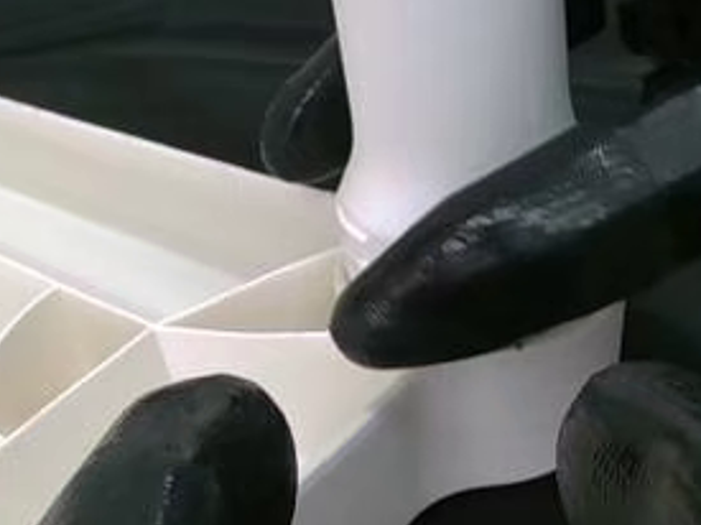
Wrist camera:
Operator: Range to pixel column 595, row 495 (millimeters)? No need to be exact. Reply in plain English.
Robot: The image puts pixel column 595, row 495 at a depth of 98 mm.
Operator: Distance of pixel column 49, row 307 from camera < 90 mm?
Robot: no
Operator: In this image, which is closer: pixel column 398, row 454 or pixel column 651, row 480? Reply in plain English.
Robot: Between pixel column 398, row 454 and pixel column 651, row 480, the one that comes first in depth is pixel column 651, row 480.
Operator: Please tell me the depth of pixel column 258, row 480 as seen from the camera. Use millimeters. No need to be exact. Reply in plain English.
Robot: Seen from the camera, pixel column 258, row 480 lies at a depth of 90 mm.
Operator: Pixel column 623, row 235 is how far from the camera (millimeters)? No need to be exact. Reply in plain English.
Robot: The image puts pixel column 623, row 235 at a depth of 142 mm.
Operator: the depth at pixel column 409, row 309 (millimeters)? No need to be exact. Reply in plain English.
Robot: The estimated depth of pixel column 409, row 309 from the camera is 152 mm.
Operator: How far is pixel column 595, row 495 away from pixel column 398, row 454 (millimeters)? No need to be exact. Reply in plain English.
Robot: Measured in 3D, the distance from pixel column 595, row 495 to pixel column 398, row 454 is 87 mm.
